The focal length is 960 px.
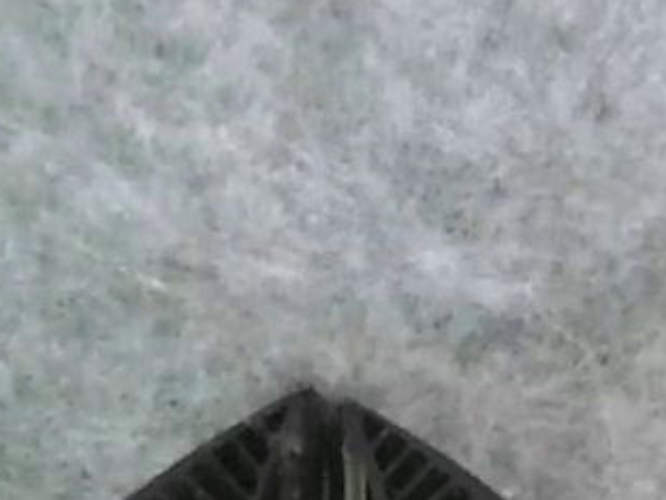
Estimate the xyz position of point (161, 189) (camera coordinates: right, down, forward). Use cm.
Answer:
(-2.0, -0.7, 11.3)

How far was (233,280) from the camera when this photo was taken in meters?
0.12

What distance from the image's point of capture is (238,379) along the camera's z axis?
0.387 feet

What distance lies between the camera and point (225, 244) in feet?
0.38

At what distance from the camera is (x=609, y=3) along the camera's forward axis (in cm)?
11.5

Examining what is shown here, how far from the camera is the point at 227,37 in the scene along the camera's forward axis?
0.365 feet

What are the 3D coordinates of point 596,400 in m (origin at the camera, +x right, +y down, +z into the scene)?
(0.034, 0.019, 0.121)

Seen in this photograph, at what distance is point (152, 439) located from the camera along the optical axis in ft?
0.39

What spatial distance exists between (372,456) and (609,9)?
0.197 feet

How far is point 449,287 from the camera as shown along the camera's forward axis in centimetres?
11.8

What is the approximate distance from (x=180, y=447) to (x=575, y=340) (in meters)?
0.05

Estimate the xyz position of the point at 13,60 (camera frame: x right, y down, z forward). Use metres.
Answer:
(-0.035, -0.021, 0.110)

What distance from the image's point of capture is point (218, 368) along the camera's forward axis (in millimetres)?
117

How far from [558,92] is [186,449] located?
63mm

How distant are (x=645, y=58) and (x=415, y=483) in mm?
58

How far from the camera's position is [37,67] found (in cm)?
11.0

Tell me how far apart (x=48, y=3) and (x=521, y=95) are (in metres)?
0.06

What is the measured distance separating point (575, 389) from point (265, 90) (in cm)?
5.4
